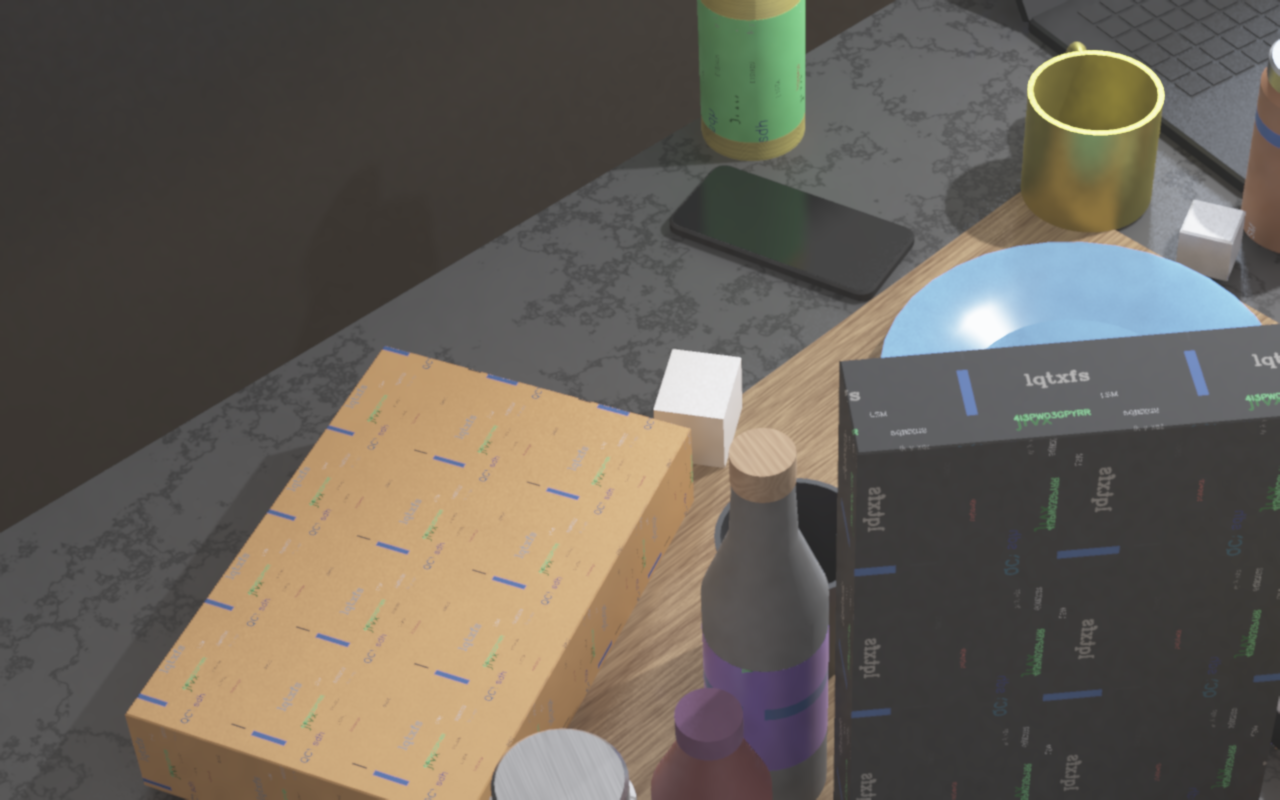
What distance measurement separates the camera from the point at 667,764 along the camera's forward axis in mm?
1187

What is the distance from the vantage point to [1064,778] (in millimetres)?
1240

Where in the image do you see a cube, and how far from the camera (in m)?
[1210,239], 1.578 m

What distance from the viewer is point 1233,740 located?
123.0 centimetres

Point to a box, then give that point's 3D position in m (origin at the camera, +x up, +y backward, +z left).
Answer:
(417, 594), at (-0.099, -1.369, 0.114)

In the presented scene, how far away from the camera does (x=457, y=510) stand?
1409 millimetres

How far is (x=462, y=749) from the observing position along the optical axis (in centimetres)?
129.6

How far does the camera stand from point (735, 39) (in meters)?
1.633

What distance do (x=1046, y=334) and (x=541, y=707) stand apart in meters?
0.417

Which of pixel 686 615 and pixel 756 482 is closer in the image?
pixel 756 482

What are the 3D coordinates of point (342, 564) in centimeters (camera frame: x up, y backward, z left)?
(-8.5, -138.5, 15.4)

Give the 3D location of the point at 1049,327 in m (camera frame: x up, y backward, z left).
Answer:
(0.042, -1.568, -0.239)

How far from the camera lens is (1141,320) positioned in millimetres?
1565

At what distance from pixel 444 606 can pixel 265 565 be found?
0.327 ft

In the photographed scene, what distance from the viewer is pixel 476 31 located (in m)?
1.775

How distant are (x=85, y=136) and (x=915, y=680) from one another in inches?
26.39

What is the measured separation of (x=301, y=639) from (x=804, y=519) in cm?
26.5

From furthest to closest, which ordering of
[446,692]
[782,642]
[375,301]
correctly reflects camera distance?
[375,301] → [446,692] → [782,642]

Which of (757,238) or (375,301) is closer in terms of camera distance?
(757,238)
